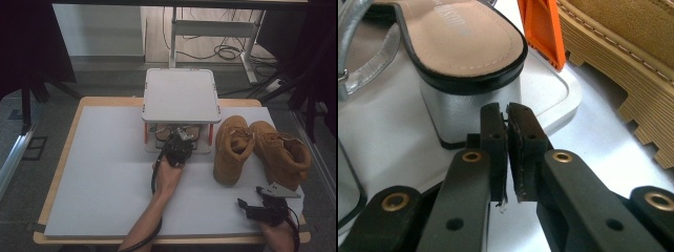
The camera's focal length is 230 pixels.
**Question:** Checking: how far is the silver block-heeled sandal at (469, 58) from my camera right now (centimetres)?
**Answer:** Roughly 9.1 cm

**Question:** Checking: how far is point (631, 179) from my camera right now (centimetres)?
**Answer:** Roughly 14.0 cm

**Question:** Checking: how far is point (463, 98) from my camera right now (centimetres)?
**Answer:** Roughly 9.0 cm

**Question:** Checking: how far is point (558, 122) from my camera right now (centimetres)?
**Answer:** Roughly 14.6 cm

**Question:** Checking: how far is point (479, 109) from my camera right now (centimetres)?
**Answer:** Roughly 9.4 cm

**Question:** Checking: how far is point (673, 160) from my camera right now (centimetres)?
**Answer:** Roughly 13.5 cm

